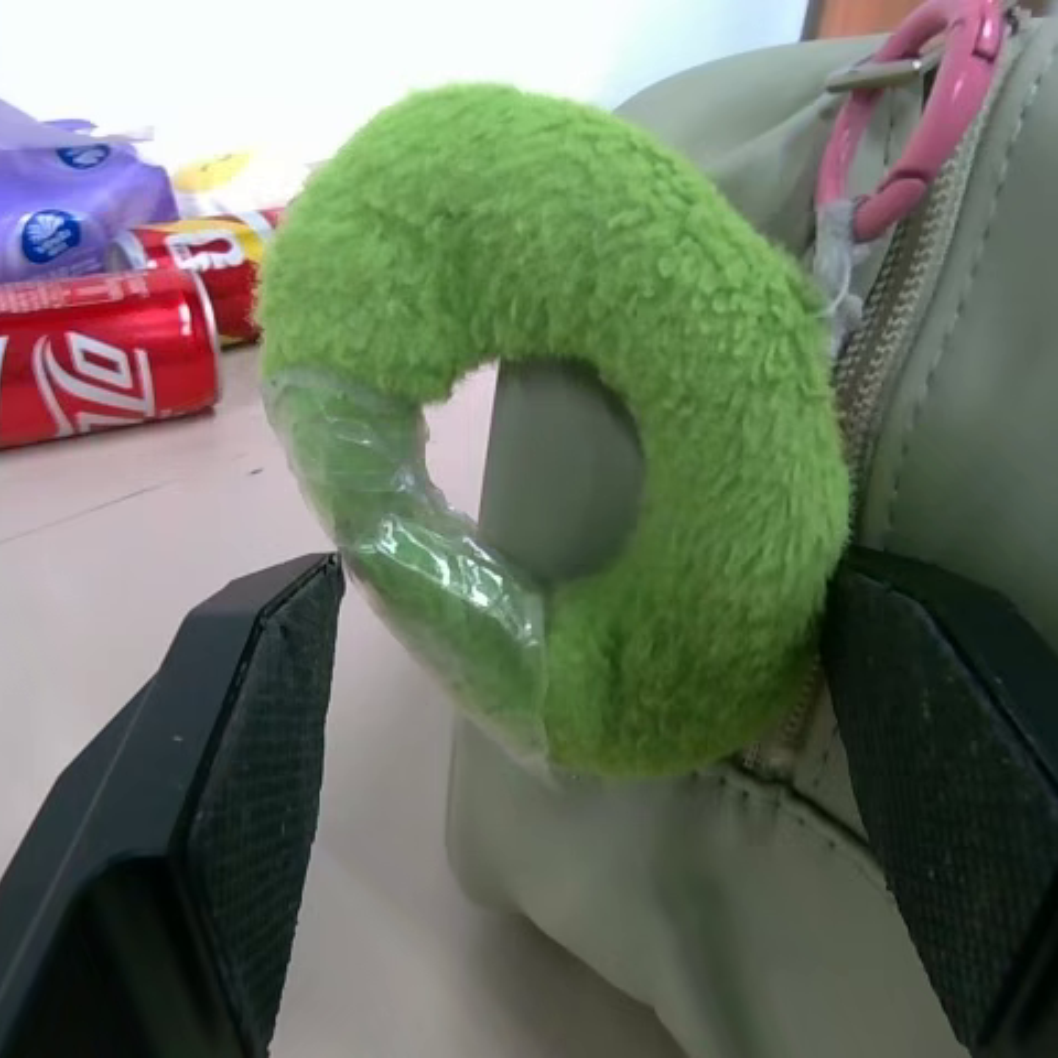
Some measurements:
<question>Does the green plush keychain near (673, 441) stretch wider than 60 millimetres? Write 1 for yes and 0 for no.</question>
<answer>1</answer>
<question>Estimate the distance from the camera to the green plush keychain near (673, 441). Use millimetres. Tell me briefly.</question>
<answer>89 millimetres.</answer>
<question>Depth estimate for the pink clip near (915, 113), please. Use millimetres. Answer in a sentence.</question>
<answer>It's 89 millimetres away.</answer>
